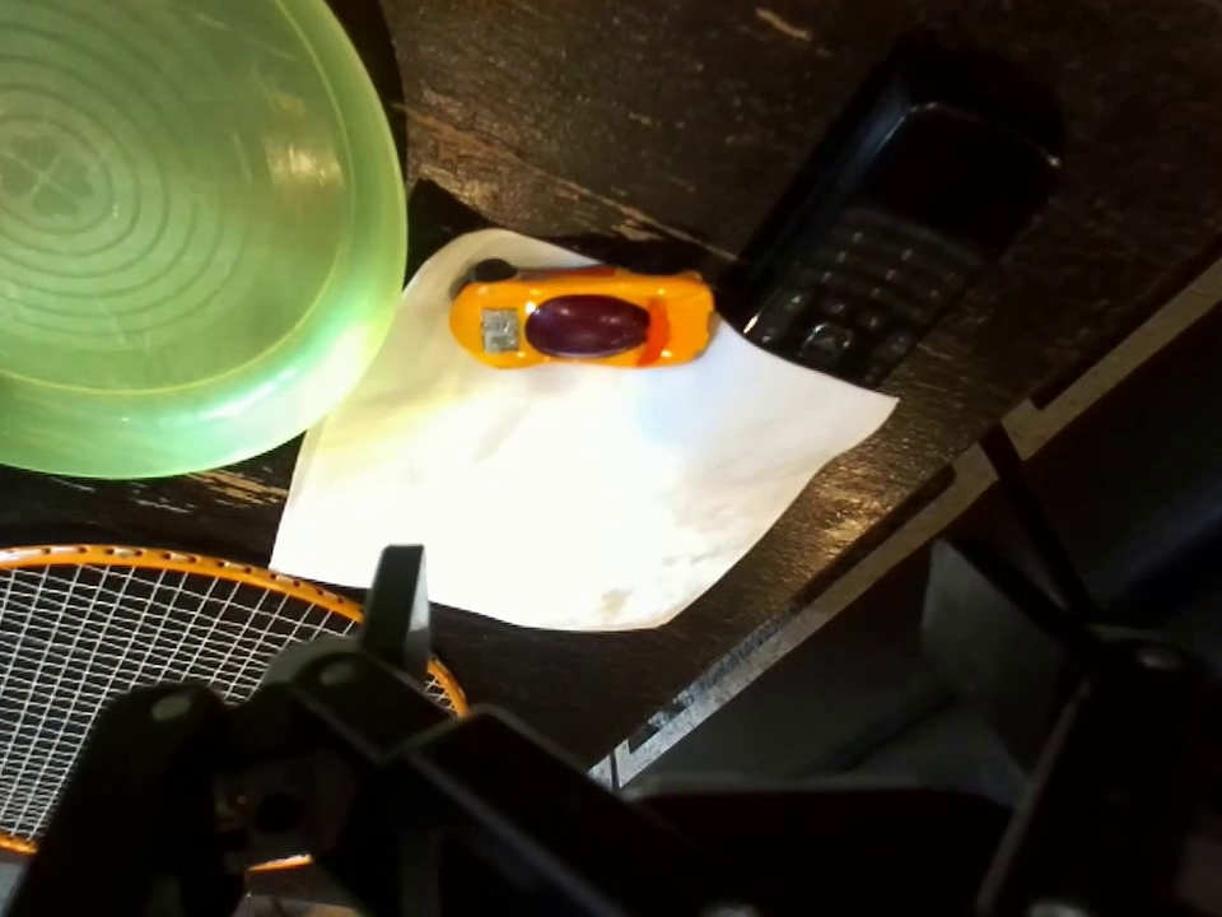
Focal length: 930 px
Input: Need depth of the paper from the camera. In centimetres, please.
Output: Around 32.6 cm
Input: Need depth of the toy car from the camera. In centimetres, please.
Output: Around 26.2 cm
Input: Need depth of the probable handset from the camera. In centimetres, please.
Output: Around 24.2 cm
